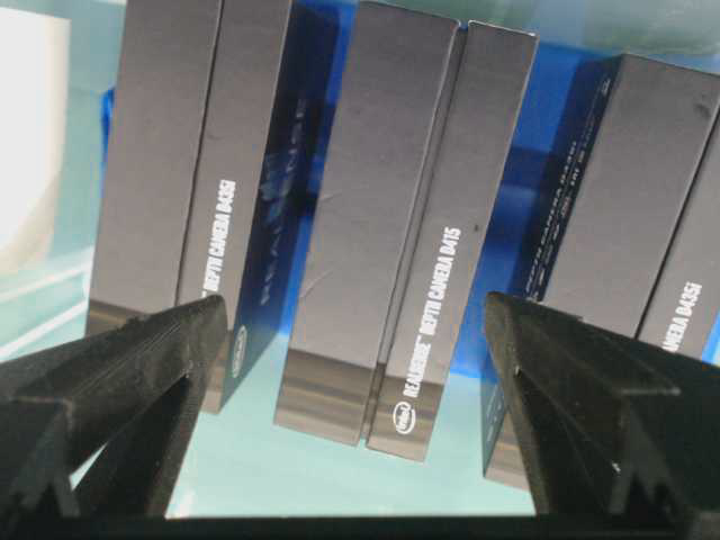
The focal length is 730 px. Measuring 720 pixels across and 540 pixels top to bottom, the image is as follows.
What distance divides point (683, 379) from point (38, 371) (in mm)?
87

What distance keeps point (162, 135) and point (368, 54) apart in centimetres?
7.2

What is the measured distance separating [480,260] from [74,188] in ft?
0.581

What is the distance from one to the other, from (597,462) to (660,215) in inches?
4.71

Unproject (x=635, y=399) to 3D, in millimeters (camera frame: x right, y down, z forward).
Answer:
(35, 15, 91)

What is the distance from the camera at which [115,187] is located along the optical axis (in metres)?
0.244

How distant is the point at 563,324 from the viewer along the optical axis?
124 mm

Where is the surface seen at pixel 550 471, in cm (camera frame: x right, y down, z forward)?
(3.3, 3.2, 12.3)

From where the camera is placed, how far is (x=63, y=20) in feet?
0.901

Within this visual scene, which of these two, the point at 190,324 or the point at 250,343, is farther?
the point at 250,343

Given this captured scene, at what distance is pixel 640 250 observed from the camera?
22.0 cm

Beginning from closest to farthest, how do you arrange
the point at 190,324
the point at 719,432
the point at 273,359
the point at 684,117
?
the point at 719,432 < the point at 190,324 < the point at 684,117 < the point at 273,359

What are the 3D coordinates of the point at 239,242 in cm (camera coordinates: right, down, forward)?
(-3.9, -1.2, 24.3)

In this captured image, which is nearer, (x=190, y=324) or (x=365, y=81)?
(x=190, y=324)

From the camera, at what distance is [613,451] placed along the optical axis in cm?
10.0

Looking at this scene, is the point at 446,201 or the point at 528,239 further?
the point at 528,239

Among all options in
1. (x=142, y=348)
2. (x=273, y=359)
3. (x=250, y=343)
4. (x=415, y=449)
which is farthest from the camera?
(x=273, y=359)

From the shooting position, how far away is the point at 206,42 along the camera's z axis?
0.228m

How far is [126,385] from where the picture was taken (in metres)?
0.111

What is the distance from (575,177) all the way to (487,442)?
96 mm

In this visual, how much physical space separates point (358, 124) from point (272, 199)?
2.08 inches

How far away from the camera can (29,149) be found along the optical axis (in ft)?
0.898

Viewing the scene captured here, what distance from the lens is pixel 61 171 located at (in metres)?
0.295
